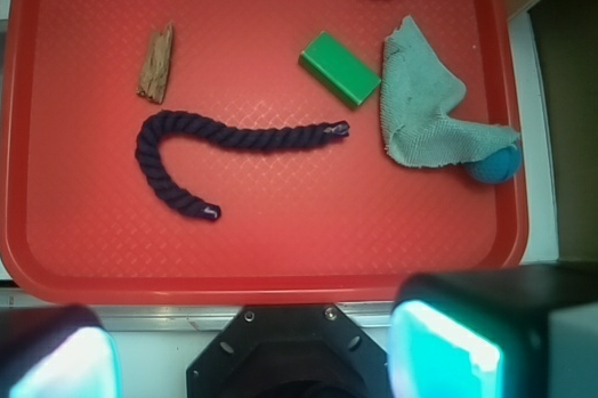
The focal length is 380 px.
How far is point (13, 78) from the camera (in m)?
0.281
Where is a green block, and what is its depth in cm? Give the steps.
Position in the image: (339, 67)
Edge pixels: (310, 45), (369, 95)
Size in the image = √((369 − 310)² + (95 − 45)²) = 77 px
True size ≈ 5.9 cm
Distance from the camera = focal length × true size / size in the image = 380 × 5.9 / 77 = 29.1 cm
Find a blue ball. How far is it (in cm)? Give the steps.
Position in the image: (495, 164)
Edge pixels: (474, 177), (521, 157)
Size in the image = √((521 − 474)² + (177 − 157)²) = 51 px
True size ≈ 3.5 cm
Distance from the camera = focal length × true size / size in the image = 380 × 3.5 / 51 = 26.1 cm
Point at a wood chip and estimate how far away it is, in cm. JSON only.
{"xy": [158, 63], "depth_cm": 28.2}
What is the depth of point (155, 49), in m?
0.284
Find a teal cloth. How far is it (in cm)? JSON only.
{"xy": [425, 105], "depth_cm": 28.2}
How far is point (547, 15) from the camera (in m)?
0.293
